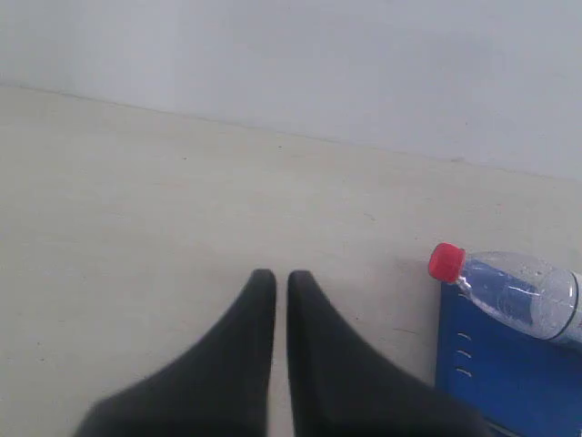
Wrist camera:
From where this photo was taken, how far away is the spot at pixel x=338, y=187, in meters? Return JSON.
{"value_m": 0.591}
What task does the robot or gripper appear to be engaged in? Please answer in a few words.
Handling a plastic bottle
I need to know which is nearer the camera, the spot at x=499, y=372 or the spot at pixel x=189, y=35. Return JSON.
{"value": "spot at x=499, y=372"}
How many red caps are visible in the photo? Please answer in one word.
One
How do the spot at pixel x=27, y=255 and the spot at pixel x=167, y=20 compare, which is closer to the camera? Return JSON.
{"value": "spot at pixel x=27, y=255"}
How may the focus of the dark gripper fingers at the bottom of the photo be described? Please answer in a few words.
Blurred and out of focus
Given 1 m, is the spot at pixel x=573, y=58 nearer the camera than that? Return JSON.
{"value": true}
